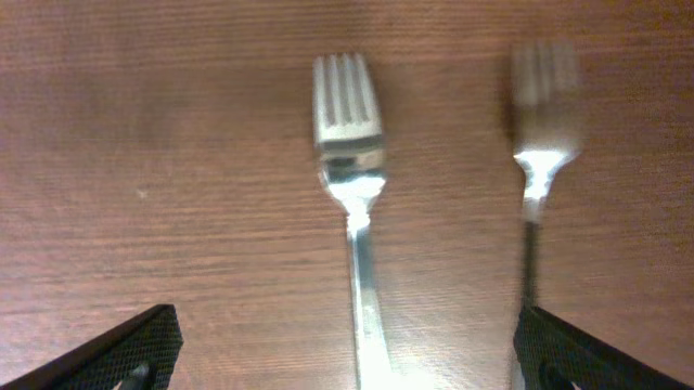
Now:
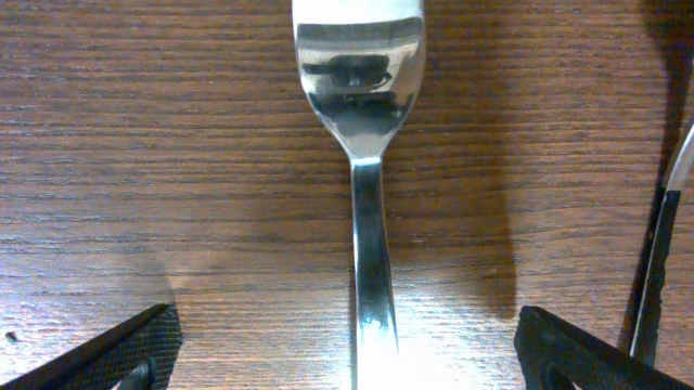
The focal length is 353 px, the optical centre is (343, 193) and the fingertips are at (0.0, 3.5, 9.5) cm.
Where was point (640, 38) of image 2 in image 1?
[498, 142]
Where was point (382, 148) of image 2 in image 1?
[370, 204]
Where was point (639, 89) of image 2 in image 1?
[502, 168]
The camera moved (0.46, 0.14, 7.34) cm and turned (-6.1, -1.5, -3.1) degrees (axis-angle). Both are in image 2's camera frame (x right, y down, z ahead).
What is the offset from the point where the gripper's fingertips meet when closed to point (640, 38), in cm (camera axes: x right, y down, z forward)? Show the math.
Match in image 1: (498, 142)
Lens distortion: small
Without the rotation = (498, 142) rotated by (6.1, 1.5, 3.1) degrees = (516, 111)
Disparity in x = 516 - 640 = -124 px
Pixels from centre = 516 - 343 = 173 px
Depth = (focal length * move right - pixels from centre * move ahead) / disparity = (353 * 0.46 - 173 * 7.34) / (-124) = (162.38 - 1269.82) / (-124) = -1107.44 / (-124) = 8.9 cm
Right of the camera = (x - centre x) * depth / focal length = (640 - 343) * 8.9 / 353 = 7.5 cm
Down from the camera = (y - centre y) * depth / focal length = (38 - 193) * 8.9 / 353 = -3.9 cm
From the fingertips = (right, down, depth) - fingertips = (7.5, -3.9, 8.9) - (0.0, 3.5, 9.5) = (7.5, -7.4, -0.6) cm
Is that point where the fingertips would close? no
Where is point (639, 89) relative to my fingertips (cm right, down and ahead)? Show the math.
Match in image 1: (502, 168)
Lens distortion: small
Without the rotation = (502, 168) rotated by (6.1, 1.5, 3.1) degrees = (517, 138)
Disparity in x = 517 - 639 = -122 px
Pixels from centre = 517 - 343 = 174 px
Depth = (focal length * move right - pixels from centre * move ahead) / disparity = (353 * 0.46 - 174 * 7.34) / (-122) = (162.38 - 1277.16) / (-122) = -1114.78 / (-122) = 9.1 cm
Right of the camera = (x - centre x) * depth / focal length = (639 - 343) * 9.1 / 353 = 7.6 cm
Down from the camera = (y - centre y) * depth / focal length = (89 - 193) * 9.1 / 353 = -2.7 cm
From the fingertips = (right, down, depth) - fingertips = (7.6, -2.7, 9.1) - (0.0, 3.5, 9.5) = (7.6, -6.2, -0.4) cm
Is that point where the fingertips would close? no
